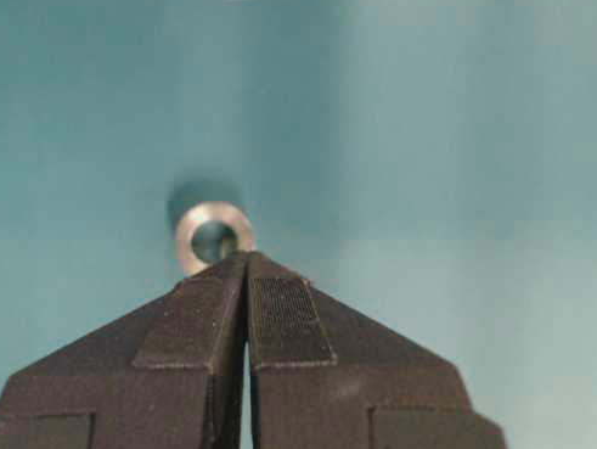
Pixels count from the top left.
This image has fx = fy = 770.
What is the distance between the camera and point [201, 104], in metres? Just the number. 0.227
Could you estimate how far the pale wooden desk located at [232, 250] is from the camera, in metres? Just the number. No pale wooden desk in this image
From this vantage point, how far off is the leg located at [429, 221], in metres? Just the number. Leg not found
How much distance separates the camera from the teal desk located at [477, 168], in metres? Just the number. 0.235
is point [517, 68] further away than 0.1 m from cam Yep
